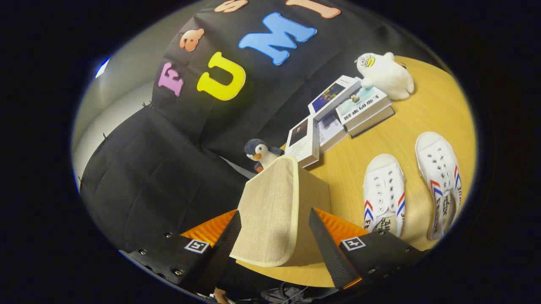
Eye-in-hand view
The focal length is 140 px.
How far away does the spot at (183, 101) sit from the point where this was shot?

812 millimeters

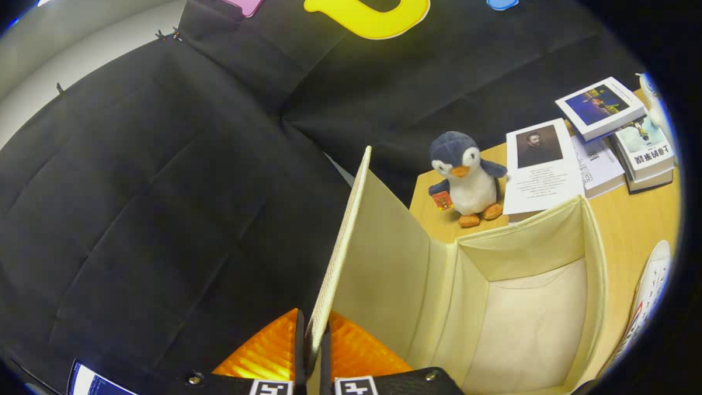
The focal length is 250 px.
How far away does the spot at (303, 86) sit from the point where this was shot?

844 millimeters

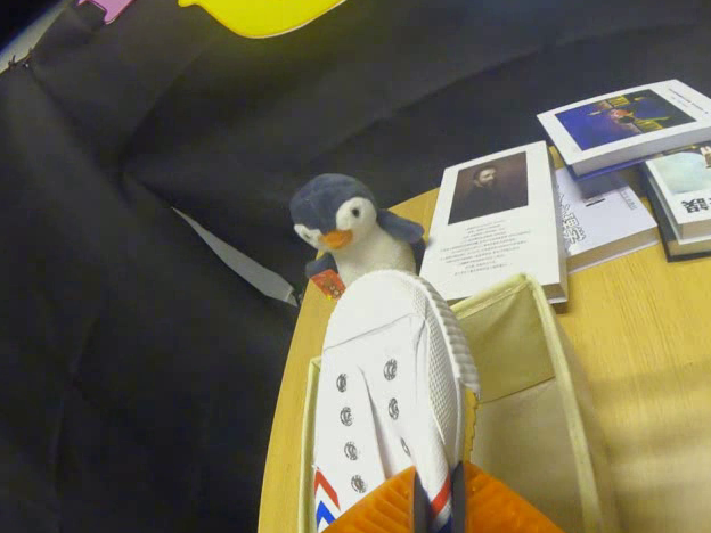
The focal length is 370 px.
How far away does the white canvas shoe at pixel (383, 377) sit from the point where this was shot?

142 millimeters

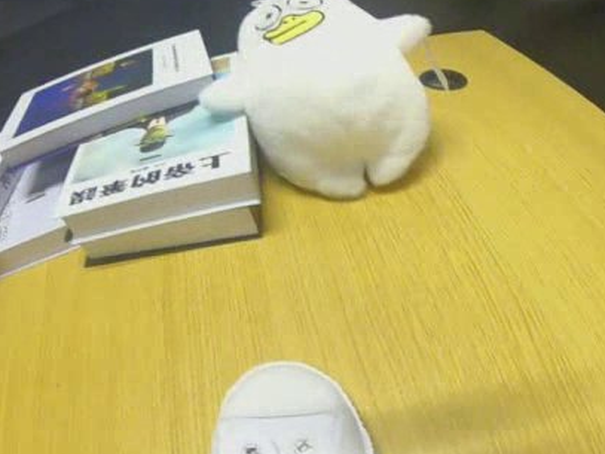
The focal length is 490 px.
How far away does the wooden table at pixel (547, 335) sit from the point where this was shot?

285 millimeters

